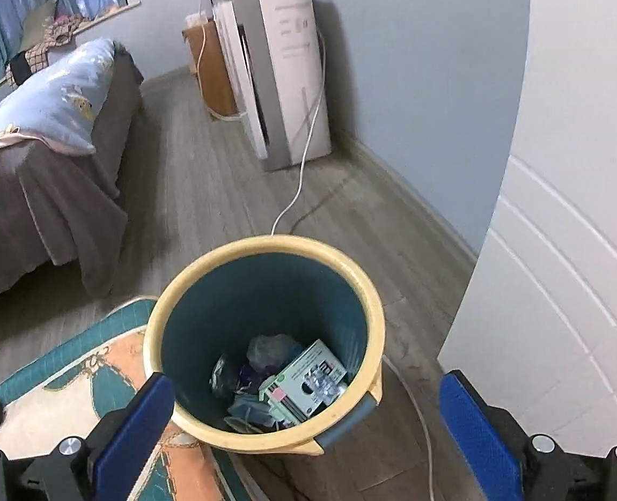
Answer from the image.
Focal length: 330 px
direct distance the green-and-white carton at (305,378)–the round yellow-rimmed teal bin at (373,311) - 0.178 metres
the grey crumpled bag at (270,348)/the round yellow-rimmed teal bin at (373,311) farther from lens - The grey crumpled bag
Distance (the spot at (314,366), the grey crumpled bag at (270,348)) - 0.079 metres
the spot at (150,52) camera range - 2.403 metres
